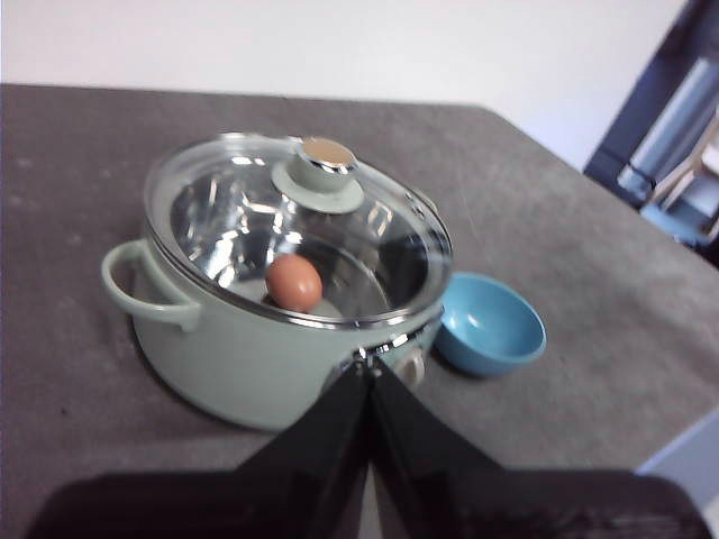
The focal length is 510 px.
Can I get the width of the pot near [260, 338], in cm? Just about 21.5 cm.
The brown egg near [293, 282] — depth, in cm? That's 41.3 cm.
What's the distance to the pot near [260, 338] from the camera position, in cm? The depth is 31.4 cm.
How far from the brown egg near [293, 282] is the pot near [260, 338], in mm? Close to 104 mm.
